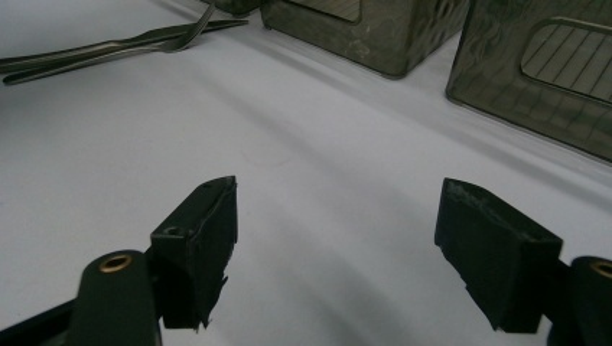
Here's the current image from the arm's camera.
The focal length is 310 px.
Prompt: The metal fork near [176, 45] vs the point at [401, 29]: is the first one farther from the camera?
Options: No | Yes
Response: Yes

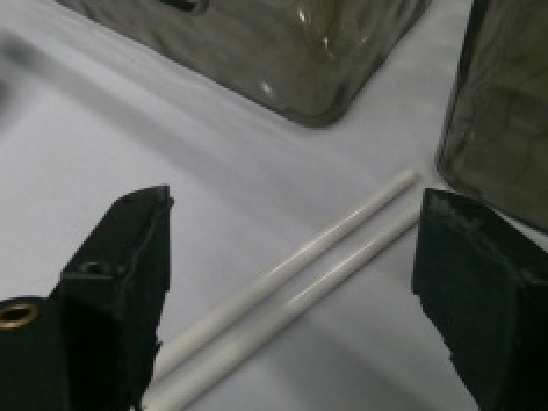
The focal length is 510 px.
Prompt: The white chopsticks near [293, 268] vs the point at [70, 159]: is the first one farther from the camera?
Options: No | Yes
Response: No

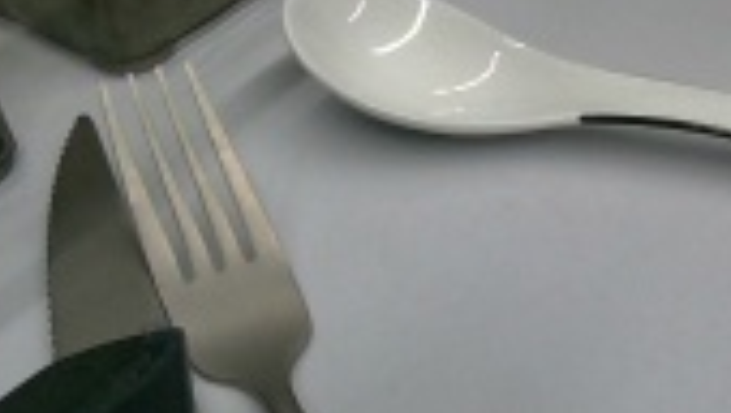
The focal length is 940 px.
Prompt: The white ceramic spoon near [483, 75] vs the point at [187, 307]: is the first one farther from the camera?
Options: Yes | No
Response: Yes

